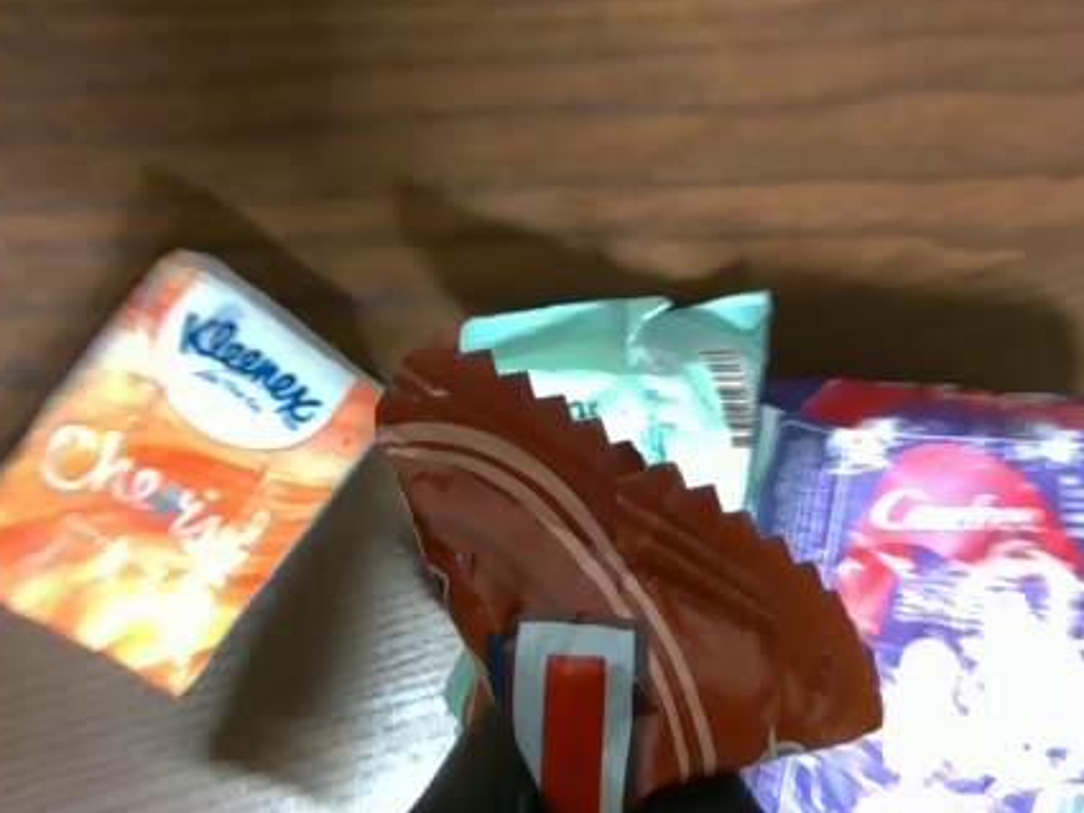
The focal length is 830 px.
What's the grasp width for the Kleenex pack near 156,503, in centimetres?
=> 5.2 cm
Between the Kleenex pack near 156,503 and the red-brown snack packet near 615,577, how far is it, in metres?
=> 0.113 m
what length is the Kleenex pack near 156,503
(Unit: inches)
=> 2.9 in
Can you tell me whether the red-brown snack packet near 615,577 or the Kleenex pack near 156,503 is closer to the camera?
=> the red-brown snack packet
